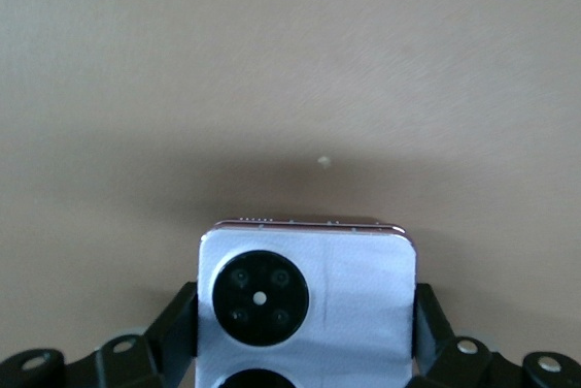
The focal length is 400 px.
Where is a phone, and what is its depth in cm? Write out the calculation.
Location: (305, 305)
Opposite edges: (198, 303), (413, 303)
Span in the image = 413 − 198 = 215 px
Physical span ≈ 7.0 cm
Depth = focal length × physical span ÷ span in the image = 400 × 7.0 ÷ 215 = 13.0 cm
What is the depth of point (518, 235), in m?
0.17
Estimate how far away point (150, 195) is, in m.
0.17
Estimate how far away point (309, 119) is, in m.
0.16
